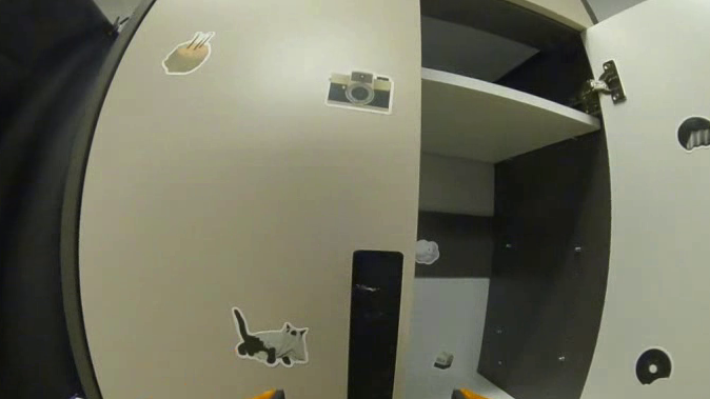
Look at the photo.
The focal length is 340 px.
- Nearer to camera: the black vertical handle located at 375,341, or point 339,190?
(a) the black vertical handle located at 375,341
(b) point 339,190
- a
- Nearer to camera: the cat located at 270,341, or the white shelf located at 489,117?
(a) the cat
(b) the white shelf
- a
- Nearer to camera: point 570,257, or point 386,285?
(a) point 386,285
(b) point 570,257
- a
- Nearer to camera: point 451,41, or point 215,208?
(a) point 215,208
(b) point 451,41
- a
- Nearer to camera: point 565,236, or point 216,198?
(a) point 565,236
(b) point 216,198
- b
